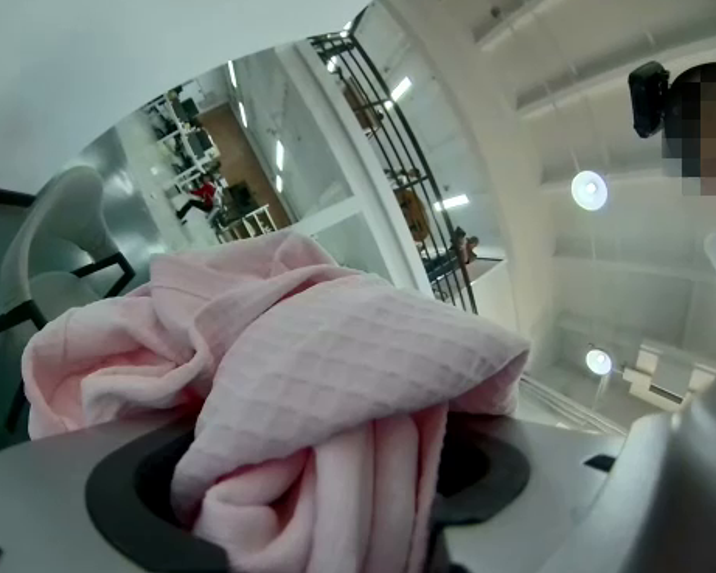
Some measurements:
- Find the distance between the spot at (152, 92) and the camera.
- 65.8 cm
